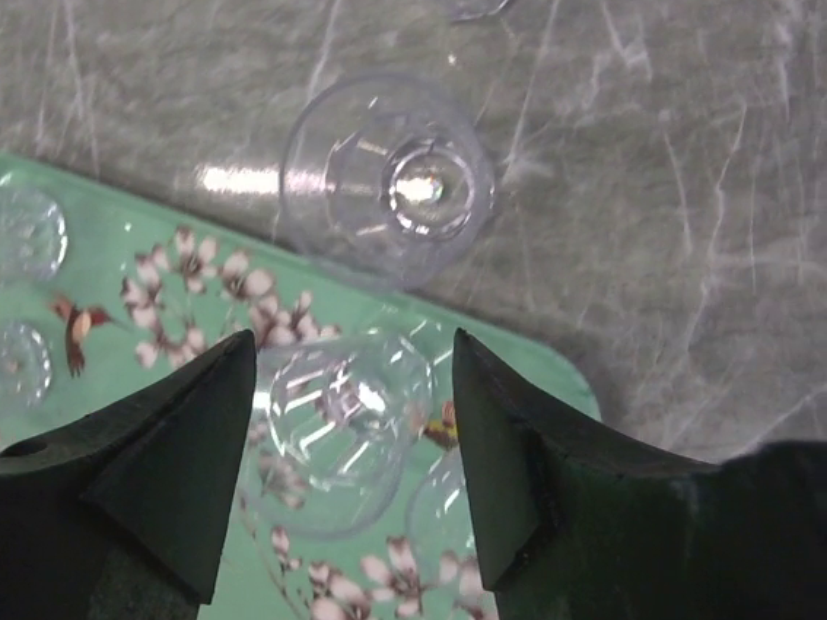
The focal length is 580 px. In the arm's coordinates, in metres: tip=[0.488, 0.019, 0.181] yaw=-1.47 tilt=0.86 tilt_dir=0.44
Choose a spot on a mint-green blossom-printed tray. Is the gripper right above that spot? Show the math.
Mint-green blossom-printed tray: at (180, 282)
Spot straight below the gripper: (475, 288)
Error right in the picture ≈ -0.184 m
Error up in the picture ≈ -0.002 m
Picture right, in the arm's axes = (cos(yaw), sin(yaw)) = (cos(-1.47), sin(-1.47)) = (0.101, -0.995)
Picture up, in the arm's axes = (-sin(yaw), cos(yaw)) = (0.995, 0.101)
Move = error right * picture right + error up * picture up = -0.184 * (0.101, -0.995) + (-0.002) * (0.995, 0.101) = (-0.021, 0.183) m
Goal = tip + move = (0.488, 0.019) + (-0.021, 0.183) = (0.467, 0.202) m
Length of the move = sqrt((-0.021)^2 + 0.183^2) = 0.184 m
Lined up (within 0.02 m)? 0.184 >= 0.02, so no
